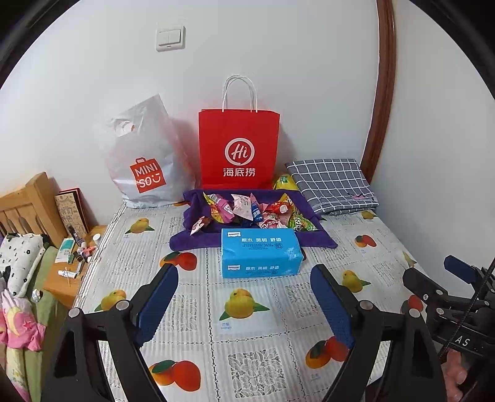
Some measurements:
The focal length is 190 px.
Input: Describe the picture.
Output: A wide-angle view shows two dark gripper arms at a table with a fruit-patterned cloth, holding bags, wrapped snacks on purple fabric, a blue pack and a folded checked cloth.
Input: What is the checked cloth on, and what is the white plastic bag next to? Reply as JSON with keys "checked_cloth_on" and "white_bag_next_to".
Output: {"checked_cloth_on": "table", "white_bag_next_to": "red paper bag"}
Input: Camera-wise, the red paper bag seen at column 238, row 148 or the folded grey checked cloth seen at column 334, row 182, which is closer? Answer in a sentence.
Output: The red paper bag sits closer.
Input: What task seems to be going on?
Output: The grippers seem to be set up to pack the snacks and other items into bags.
